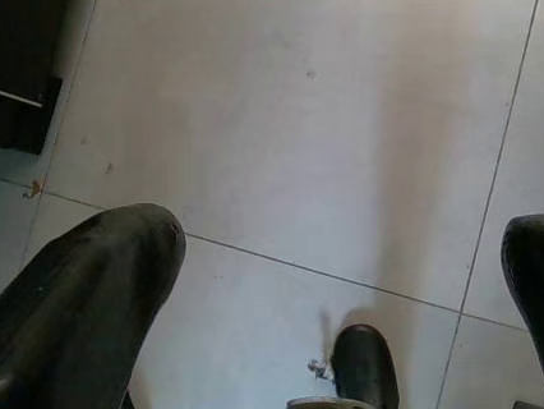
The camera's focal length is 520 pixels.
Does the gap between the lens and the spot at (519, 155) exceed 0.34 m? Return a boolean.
True
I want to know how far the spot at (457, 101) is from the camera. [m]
It's roughly 0.633 m from the lens.
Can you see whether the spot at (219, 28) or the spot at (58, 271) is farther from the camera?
The farther one is the spot at (219, 28).
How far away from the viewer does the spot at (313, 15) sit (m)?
That's 0.674 m.
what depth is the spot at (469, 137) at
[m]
Roughly 0.629 m from the viewpoint.
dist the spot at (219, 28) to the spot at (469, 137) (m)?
0.364 m or so.
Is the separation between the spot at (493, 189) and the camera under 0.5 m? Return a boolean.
False
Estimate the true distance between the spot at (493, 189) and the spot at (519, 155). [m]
Around 0.053 m, point to point.
